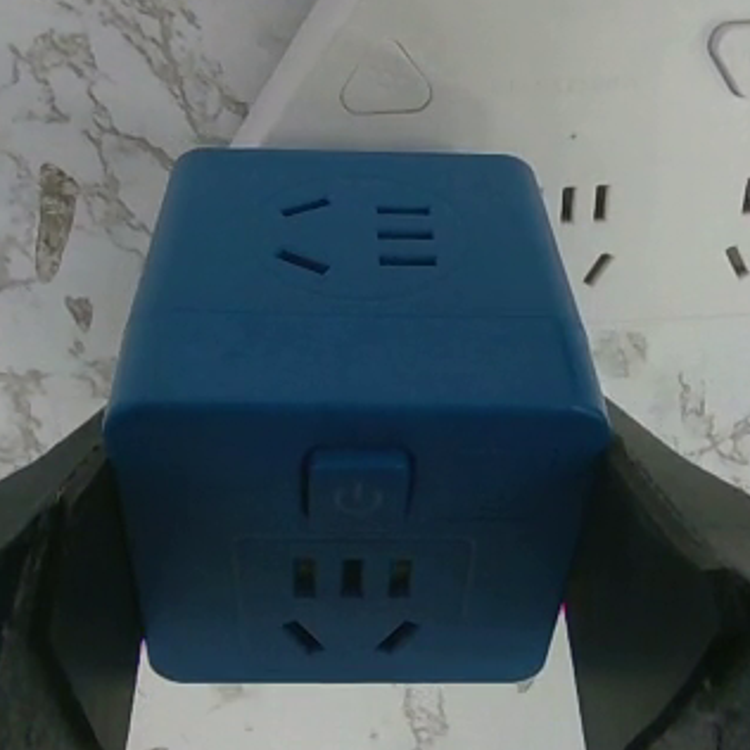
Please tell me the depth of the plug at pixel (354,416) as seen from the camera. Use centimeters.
10.5cm.

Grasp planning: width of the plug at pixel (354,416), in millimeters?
57mm.

